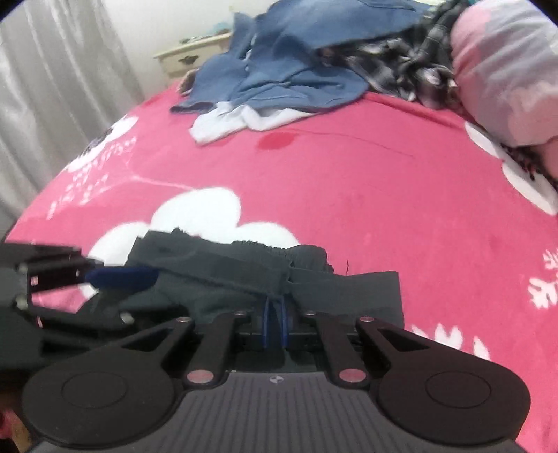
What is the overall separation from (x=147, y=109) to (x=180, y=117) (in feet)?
0.51

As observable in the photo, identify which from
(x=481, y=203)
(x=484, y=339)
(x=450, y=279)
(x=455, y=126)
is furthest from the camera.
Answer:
(x=455, y=126)

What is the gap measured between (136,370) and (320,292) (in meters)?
0.10

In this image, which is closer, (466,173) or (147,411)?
(147,411)

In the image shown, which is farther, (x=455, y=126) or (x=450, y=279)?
(x=455, y=126)

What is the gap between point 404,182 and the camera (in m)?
0.22

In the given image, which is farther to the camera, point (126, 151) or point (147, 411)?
point (126, 151)

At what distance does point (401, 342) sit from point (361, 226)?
0.447 ft

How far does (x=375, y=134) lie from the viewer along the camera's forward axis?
0.925 feet

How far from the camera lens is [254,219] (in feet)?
0.75

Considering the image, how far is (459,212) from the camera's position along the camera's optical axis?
7.40 inches

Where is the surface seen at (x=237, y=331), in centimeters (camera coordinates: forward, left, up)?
(8.9, 1.4, -3.3)

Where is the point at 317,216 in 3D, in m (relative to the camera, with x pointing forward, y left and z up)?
(0.215, -0.033, 0.020)

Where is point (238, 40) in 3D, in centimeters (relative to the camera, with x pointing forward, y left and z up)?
(44.9, 8.9, 44.7)

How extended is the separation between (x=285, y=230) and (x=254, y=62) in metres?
0.40

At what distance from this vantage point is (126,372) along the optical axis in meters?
0.05

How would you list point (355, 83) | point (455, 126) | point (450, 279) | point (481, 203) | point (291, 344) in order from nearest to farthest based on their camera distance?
1. point (291, 344)
2. point (450, 279)
3. point (481, 203)
4. point (455, 126)
5. point (355, 83)

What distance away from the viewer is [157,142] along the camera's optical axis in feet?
1.23

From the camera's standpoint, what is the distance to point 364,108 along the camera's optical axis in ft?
1.09

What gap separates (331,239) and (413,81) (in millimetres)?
327

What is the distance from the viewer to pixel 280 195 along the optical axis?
0.795 feet

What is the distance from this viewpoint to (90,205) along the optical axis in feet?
0.97

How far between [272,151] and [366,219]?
5.90 inches
